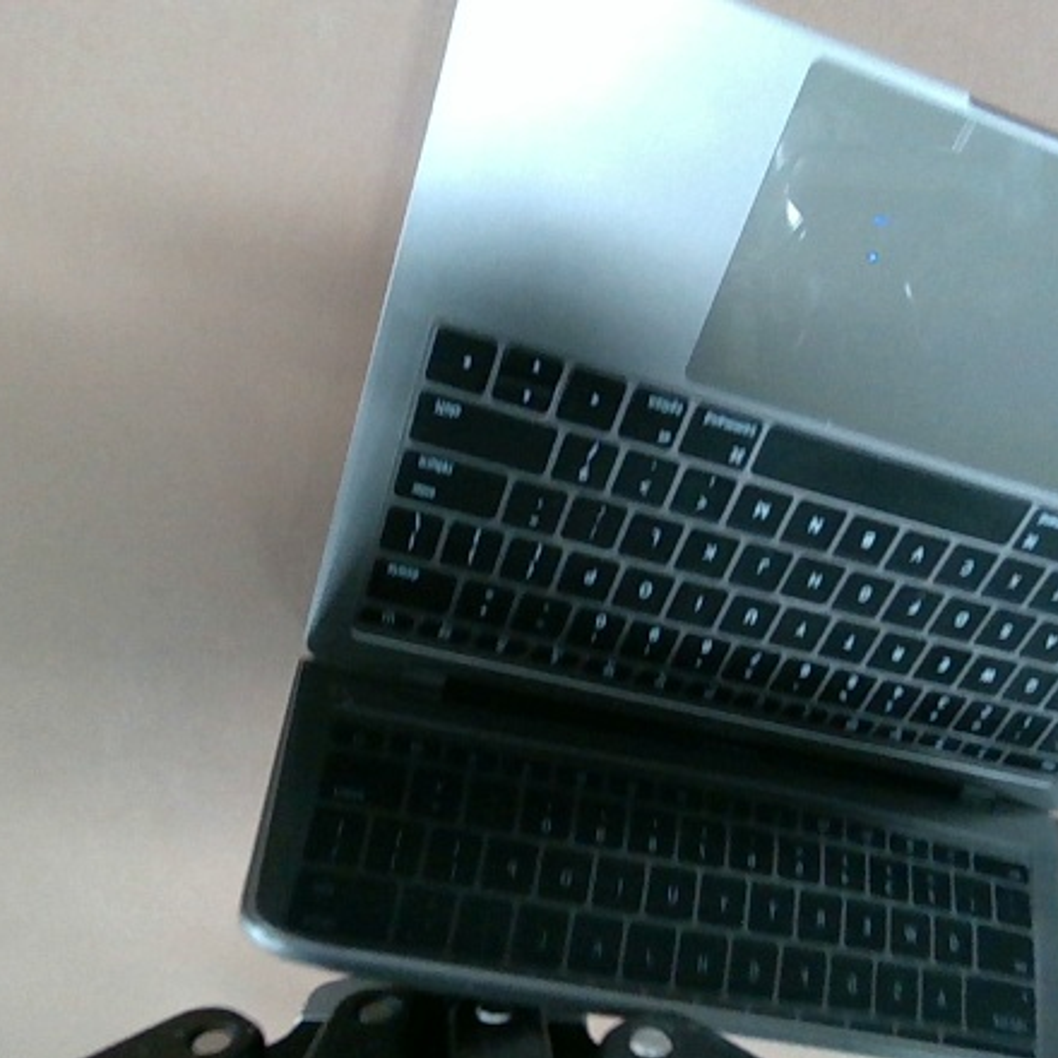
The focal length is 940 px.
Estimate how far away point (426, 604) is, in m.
0.295
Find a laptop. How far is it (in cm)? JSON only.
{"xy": [811, 470], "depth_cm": 27.8}
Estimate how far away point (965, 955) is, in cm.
28.8
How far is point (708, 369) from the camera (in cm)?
26.0
